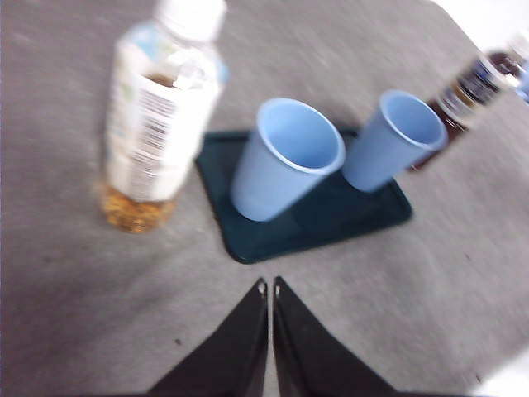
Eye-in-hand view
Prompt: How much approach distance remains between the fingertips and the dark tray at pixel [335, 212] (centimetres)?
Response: 30.2 centimetres

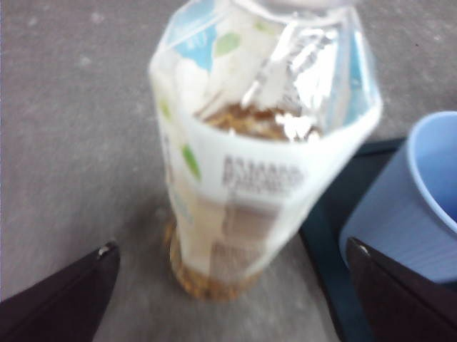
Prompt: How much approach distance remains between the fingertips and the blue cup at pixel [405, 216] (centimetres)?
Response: 3.2 centimetres

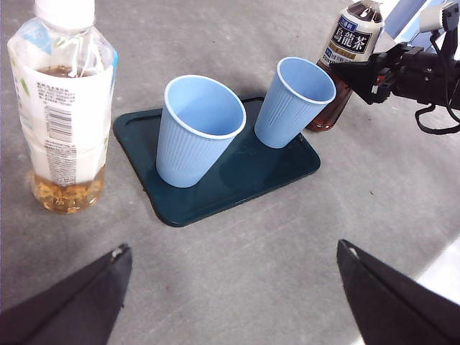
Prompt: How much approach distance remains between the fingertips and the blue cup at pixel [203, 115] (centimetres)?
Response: 26.0 centimetres

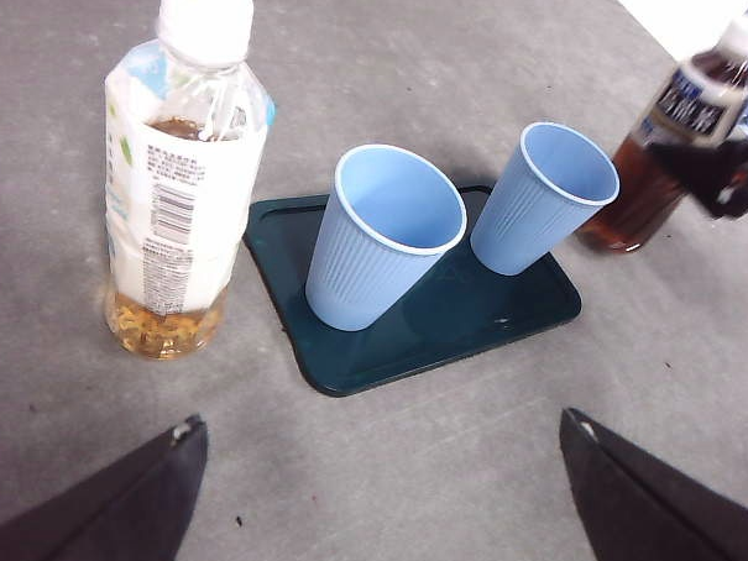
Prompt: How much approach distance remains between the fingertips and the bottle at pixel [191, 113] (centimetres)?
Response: 11.2 centimetres

